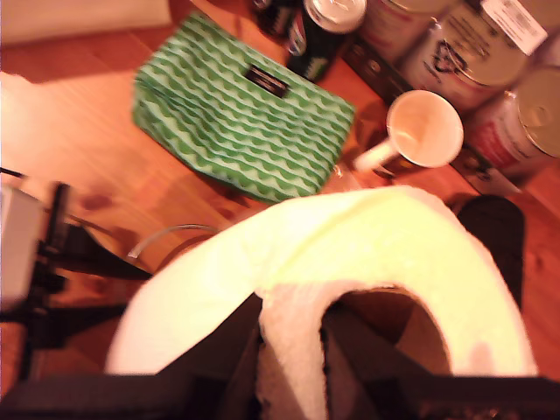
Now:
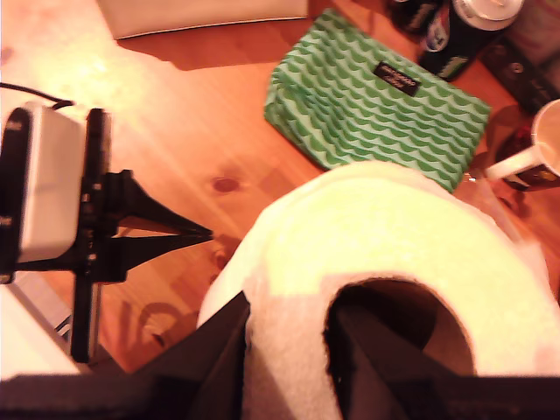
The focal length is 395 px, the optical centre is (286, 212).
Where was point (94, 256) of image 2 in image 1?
moved
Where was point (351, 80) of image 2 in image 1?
[220, 82]
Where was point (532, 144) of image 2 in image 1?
[389, 136]
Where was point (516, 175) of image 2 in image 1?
[382, 166]
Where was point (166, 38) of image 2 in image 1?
[15, 49]
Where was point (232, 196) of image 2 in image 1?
[104, 213]
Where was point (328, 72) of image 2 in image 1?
[196, 74]
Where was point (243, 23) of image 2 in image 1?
[101, 30]
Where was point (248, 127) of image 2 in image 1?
[115, 138]
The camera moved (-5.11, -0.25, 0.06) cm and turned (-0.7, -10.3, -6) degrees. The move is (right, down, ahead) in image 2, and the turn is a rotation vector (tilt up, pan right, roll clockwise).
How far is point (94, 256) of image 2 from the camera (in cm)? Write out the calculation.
In image 1: it moved, so can't triangulate
Estimated depth ≈ 25.7 cm
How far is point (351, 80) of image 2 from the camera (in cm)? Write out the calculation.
In image 1: (220, 82)
Lens distortion: small
Without the rotation = (220, 82) rotated by (0.7, 10.3, 6) degrees = (305, 76)
Shift in x = 305 - 351 = -46 px
Pixels from centre = 305 - 286 = 19 px
Depth = (focal length * move right - pixels from centre * move ahead) / shift = (395 * (-5.11) - 19 * 0.06) / (-46) = (-2018.45 - 1.14) / (-46) = -2019.59 / (-46) = 43.9 cm
